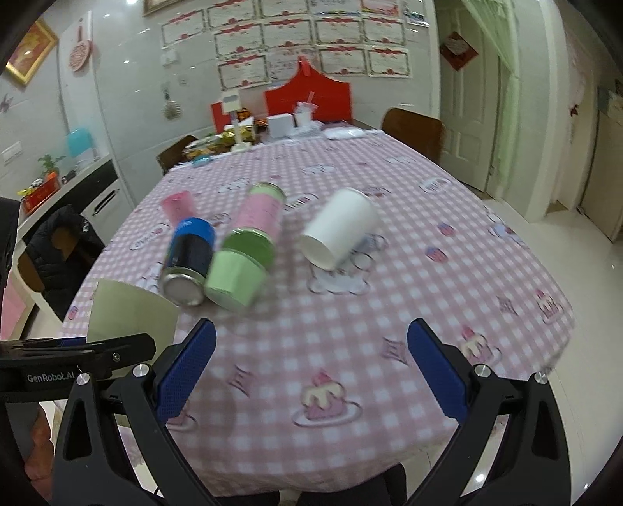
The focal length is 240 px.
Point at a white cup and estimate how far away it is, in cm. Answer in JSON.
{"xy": [349, 215], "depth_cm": 27.6}
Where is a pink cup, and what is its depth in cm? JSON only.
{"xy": [178, 206], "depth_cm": 36.8}
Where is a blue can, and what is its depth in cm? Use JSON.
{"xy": [191, 250], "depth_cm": 25.6}
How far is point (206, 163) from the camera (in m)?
0.738
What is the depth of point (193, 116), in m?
1.093
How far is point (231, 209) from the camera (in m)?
0.446
